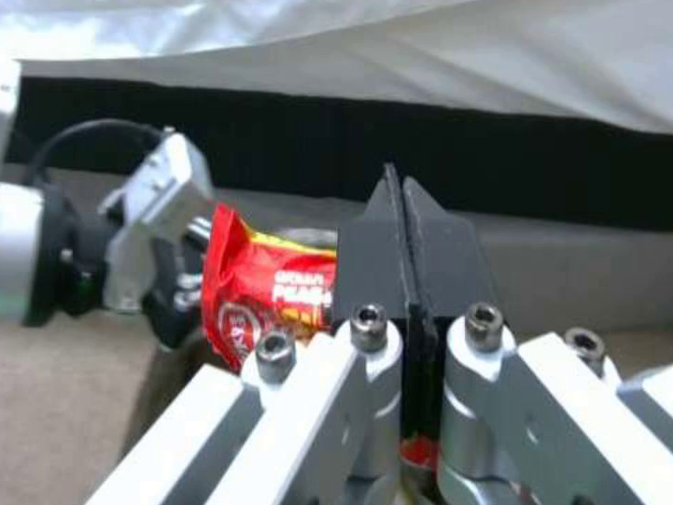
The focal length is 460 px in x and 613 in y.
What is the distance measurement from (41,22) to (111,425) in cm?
45.0

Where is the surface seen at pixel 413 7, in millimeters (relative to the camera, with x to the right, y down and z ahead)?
(75, -176, 418)

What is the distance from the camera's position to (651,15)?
420 mm

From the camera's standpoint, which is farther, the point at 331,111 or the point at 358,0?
the point at 331,111

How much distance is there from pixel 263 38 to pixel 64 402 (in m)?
0.58

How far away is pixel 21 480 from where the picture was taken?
2.229ft

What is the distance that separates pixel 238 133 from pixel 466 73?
322 mm

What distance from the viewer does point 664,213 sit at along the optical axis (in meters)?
0.58

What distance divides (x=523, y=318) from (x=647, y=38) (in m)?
0.38

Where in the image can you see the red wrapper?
[265, 298]

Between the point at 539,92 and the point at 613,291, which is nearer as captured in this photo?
the point at 539,92

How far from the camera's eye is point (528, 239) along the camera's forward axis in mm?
637

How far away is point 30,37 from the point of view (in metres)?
0.48

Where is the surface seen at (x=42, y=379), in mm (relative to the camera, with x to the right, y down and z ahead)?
(-480, 155, 774)

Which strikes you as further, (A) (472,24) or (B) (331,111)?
(B) (331,111)

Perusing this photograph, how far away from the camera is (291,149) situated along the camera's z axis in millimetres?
634

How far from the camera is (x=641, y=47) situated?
1.422ft

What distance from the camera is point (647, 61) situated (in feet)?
1.44
